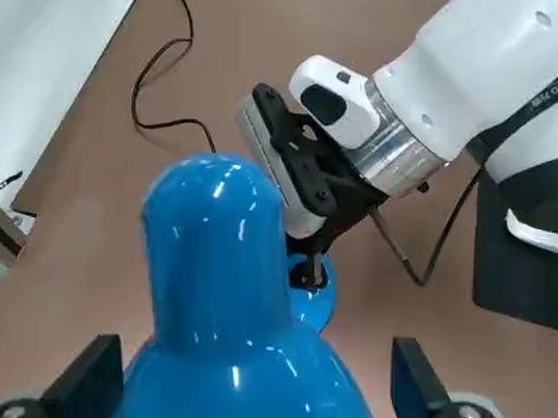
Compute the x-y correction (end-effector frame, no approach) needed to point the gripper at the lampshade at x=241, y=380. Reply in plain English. Needs 0.005m to the left and 0.006m down to point at the lampshade at x=241, y=380.
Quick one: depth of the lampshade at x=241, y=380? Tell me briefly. 0.144m from the camera.
